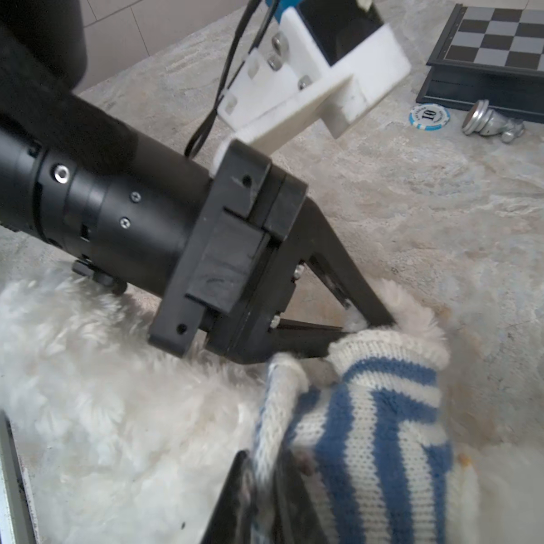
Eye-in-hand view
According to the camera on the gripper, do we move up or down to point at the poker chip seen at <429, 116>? up
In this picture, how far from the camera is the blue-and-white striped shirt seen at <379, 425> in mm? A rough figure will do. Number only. 109
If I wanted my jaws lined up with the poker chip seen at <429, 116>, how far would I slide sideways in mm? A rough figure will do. right: 194
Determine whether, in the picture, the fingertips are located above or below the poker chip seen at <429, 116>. below
